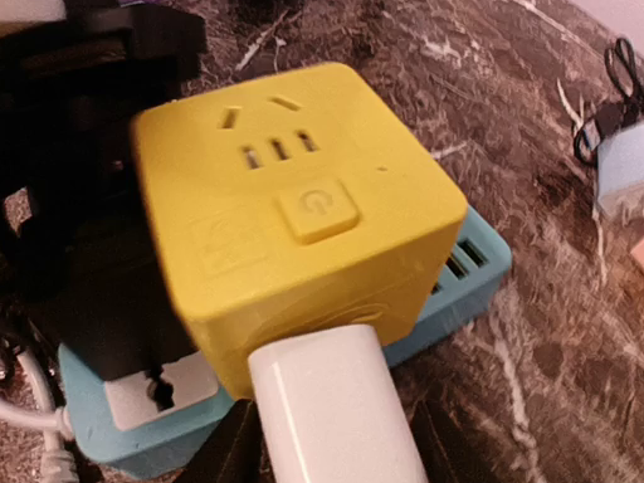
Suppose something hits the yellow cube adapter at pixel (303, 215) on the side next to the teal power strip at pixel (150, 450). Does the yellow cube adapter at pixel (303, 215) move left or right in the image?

Right.

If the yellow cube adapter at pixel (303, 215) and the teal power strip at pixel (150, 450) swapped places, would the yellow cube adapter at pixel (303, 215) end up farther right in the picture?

No.

